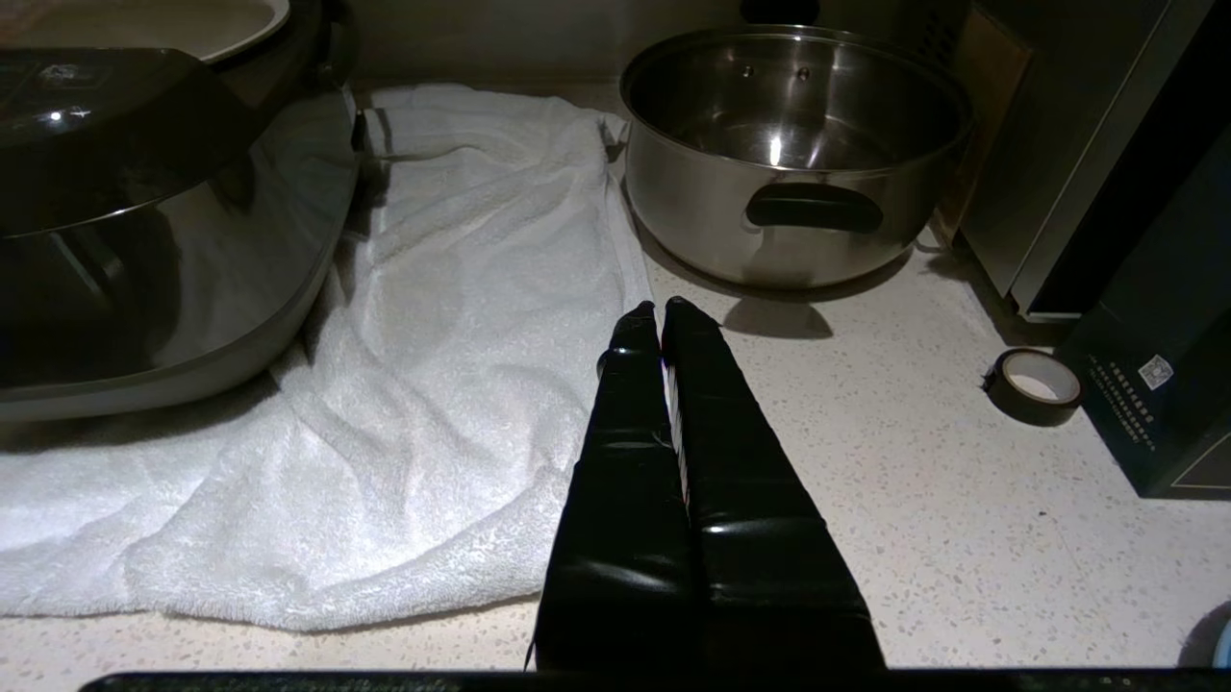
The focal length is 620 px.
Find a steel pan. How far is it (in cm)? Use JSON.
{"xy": [794, 144], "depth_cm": 57.2}
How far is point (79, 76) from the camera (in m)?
0.260
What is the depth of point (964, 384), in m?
0.422
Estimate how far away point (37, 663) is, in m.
0.300
